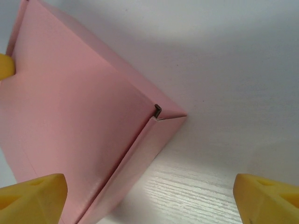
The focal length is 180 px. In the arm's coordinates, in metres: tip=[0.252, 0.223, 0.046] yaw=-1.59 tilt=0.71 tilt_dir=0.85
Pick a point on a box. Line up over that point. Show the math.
Box: pixel (75, 121)
Going straight down, the gripper lands at: (177, 165)
Error right in the image: about -0.055 m
Error up in the image: about 0.029 m
Image right, in the arm's axes = (cos(yaw), sin(yaw)) = (cos(-1.59), sin(-1.59)) = (-0.019, -1.000)
Image up, in the arm's axes = (-sin(yaw), cos(yaw)) = (1.000, -0.019)
Move = error right * image right + error up * image up = -0.055 * (-0.019, -1.000) + 0.029 * (1.000, -0.019) = (0.030, 0.054) m
Target = tip + move = (0.252, 0.223) + (0.030, 0.054) = (0.282, 0.277) m
Distance to move = sqrt(0.030^2 + 0.054^2) = 0.062 m
Lined up before moving (within 0.02 m)? 0.062 >= 0.02, so no
